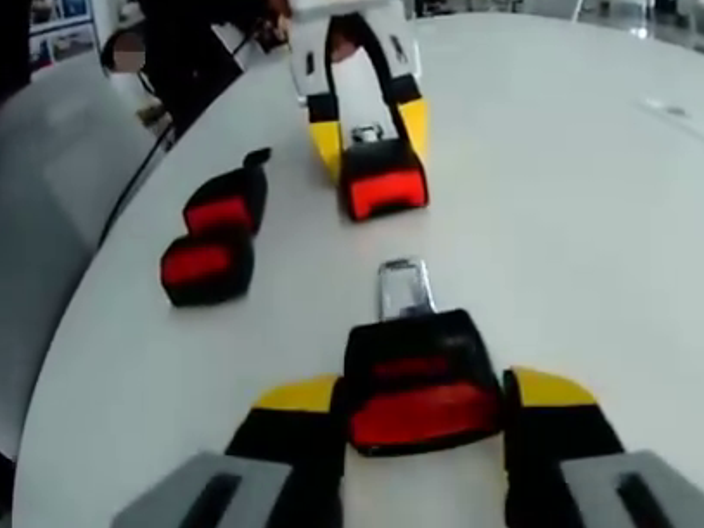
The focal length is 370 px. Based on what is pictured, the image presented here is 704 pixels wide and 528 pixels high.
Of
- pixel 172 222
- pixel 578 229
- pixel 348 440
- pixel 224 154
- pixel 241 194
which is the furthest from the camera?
pixel 224 154

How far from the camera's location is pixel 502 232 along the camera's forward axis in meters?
0.19

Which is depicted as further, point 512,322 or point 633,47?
point 633,47

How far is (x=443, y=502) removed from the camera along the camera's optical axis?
9.9 cm

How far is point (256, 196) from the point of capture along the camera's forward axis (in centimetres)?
24.7

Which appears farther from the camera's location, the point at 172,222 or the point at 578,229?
the point at 172,222

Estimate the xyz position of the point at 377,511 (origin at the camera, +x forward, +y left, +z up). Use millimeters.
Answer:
(102, -5, -83)

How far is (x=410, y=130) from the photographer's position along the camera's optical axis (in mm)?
243

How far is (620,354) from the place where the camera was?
0.381ft

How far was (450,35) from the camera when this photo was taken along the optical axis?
817mm

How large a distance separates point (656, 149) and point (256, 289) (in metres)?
0.32

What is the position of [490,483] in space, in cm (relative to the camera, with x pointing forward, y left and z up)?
(9.9, -4.1, -7.4)

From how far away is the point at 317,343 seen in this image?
0.16 m

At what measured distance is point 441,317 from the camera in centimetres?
12.7

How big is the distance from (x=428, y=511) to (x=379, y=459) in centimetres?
2.6

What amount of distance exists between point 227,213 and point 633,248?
240 millimetres

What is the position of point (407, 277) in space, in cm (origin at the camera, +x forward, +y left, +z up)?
(16.6, -2.5, -0.6)

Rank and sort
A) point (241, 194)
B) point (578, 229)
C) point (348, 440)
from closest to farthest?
point (348, 440), point (578, 229), point (241, 194)

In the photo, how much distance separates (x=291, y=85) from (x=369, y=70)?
0.482 feet

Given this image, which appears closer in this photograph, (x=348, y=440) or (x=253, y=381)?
(x=348, y=440)

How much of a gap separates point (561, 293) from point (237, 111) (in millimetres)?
553

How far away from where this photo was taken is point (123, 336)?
19.3 cm

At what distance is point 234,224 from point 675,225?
0.27 metres
